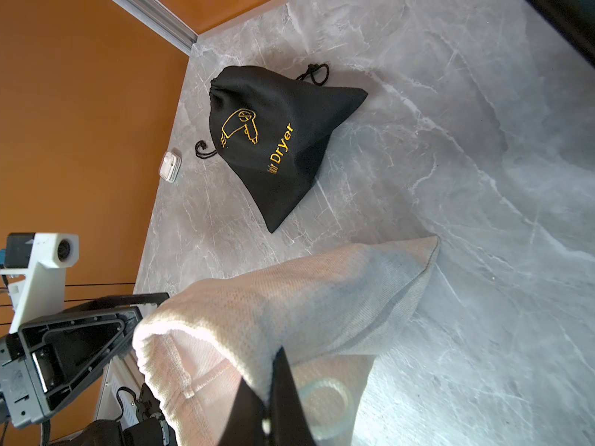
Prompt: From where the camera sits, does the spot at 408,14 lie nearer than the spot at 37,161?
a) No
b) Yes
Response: b)

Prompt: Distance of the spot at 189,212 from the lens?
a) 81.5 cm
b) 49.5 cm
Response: b)

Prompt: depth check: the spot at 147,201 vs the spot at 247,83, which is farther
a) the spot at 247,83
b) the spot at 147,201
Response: b)

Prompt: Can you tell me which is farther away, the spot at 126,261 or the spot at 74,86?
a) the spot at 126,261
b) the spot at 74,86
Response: a)

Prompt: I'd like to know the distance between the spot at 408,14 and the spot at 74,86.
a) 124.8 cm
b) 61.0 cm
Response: b)

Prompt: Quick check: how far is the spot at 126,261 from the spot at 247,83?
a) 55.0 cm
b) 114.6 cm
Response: a)

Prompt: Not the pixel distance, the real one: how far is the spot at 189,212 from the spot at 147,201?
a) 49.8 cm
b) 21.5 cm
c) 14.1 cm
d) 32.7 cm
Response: b)

